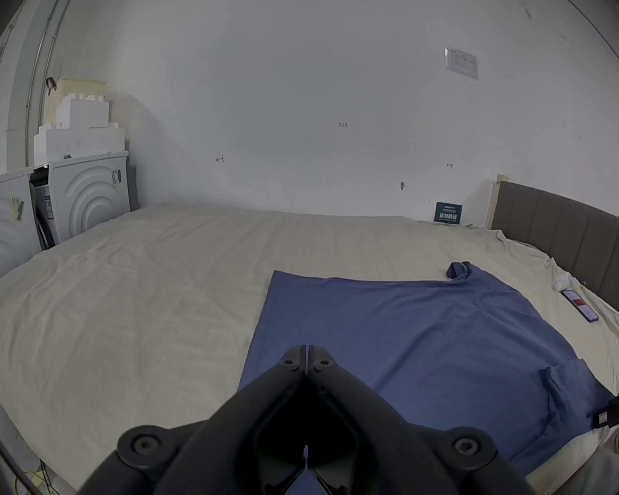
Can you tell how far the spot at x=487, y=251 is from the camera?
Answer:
Approximately 74.7 cm
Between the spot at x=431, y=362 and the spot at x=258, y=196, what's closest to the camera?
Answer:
The spot at x=431, y=362
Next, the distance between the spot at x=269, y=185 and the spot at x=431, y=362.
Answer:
Approximately 109.1 cm
